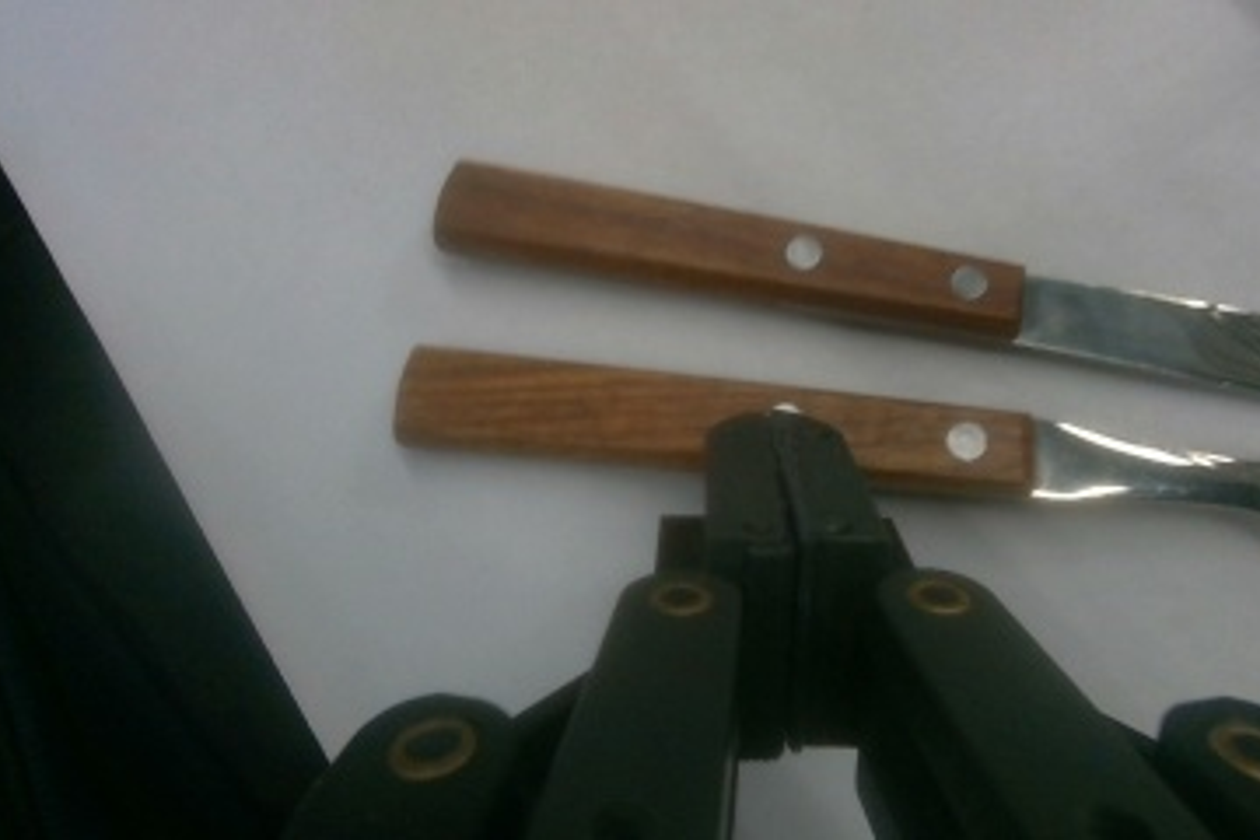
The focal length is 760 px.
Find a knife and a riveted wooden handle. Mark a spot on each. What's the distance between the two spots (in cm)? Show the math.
Knife: at (516, 215), depth ≈ 12.6 cm
Riveted wooden handle: at (561, 222), depth ≈ 12.6 cm
Gap across the image ≈ 0.8 cm
Depth gap = 12.6 − 12.6 = 0.0 cm
Total distance = √(gap across the image² + depth gap²) = √(0.8² + 0.0²) = 0.8 cm
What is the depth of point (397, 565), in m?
0.122
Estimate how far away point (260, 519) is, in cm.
12.4
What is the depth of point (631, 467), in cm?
12.6
